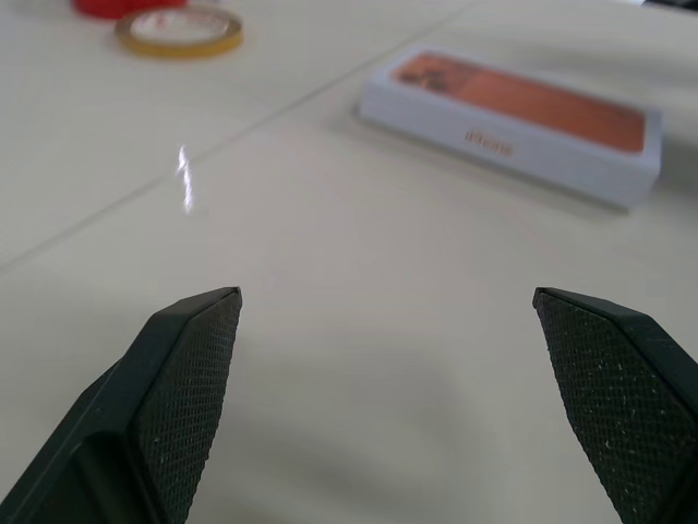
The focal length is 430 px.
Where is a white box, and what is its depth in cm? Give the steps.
Pixel: (512, 141)
Endpoints: (380, 69), (660, 166)
Size in the image = sqrt((660 - 380)^2 + (166 - 69)^2) = 296 px
Physical size: about 17.8 cm
Distance from the camera = focal length * physical size / size in the image = 430 * 17.8 / 296 = 25.9 cm
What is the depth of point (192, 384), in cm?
7.3
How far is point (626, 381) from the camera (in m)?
0.070
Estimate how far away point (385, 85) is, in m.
0.276
